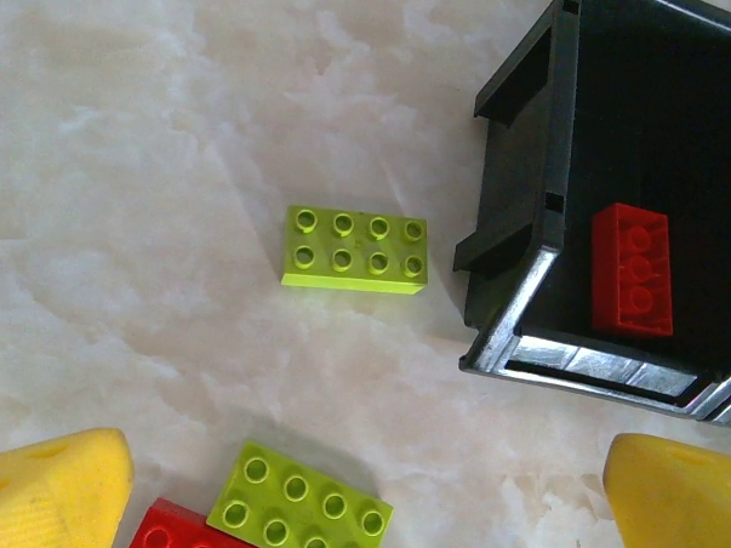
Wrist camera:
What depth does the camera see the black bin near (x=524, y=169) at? 200 mm
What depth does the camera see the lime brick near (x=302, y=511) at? 175 mm
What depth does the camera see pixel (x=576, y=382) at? 204 mm
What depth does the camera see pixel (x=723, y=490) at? 68 mm
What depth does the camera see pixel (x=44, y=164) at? 204 mm
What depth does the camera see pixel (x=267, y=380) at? 203 mm
